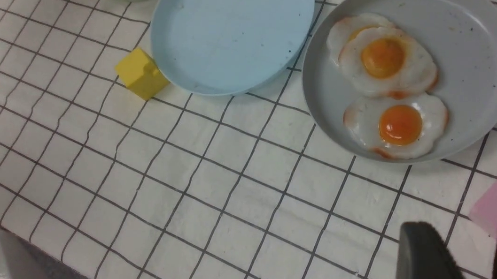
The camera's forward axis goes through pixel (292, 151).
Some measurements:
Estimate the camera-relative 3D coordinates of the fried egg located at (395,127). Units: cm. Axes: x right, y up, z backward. (9.0, 2.1, -37.3)
